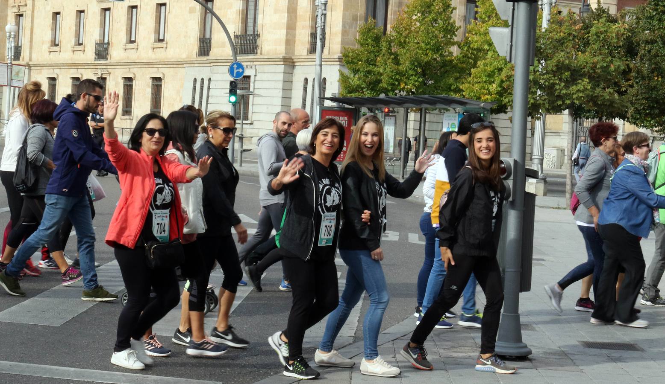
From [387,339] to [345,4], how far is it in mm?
35153

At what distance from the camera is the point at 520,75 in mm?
6086

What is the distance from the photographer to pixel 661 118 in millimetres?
24641

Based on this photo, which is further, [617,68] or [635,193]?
[617,68]

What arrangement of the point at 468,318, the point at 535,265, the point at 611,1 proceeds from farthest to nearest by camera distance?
the point at 611,1
the point at 535,265
the point at 468,318

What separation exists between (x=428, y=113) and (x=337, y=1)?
6873 millimetres

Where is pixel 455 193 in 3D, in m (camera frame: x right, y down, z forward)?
(0.81, 0.01, 5.65)

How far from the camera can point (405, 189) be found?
5.89 metres

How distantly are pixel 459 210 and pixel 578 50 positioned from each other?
815 inches

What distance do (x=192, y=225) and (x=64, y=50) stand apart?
53.1 m

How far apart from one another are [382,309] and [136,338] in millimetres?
1593

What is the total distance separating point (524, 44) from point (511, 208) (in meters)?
1.18

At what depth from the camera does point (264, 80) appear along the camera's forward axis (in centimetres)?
4266

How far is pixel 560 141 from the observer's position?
4819 centimetres

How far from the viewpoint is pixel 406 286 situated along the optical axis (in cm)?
922

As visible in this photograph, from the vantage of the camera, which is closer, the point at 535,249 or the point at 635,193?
the point at 635,193

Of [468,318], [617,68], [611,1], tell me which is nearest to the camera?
[468,318]

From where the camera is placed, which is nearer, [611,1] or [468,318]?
[468,318]

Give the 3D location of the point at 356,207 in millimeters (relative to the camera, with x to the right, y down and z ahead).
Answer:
(151, 99, 5453)

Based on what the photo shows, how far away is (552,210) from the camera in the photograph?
20.0m

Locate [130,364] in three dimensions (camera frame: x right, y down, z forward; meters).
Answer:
(-1.27, 1.09, 5.38)

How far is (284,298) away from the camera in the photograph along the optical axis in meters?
8.10

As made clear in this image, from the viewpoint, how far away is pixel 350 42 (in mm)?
40531
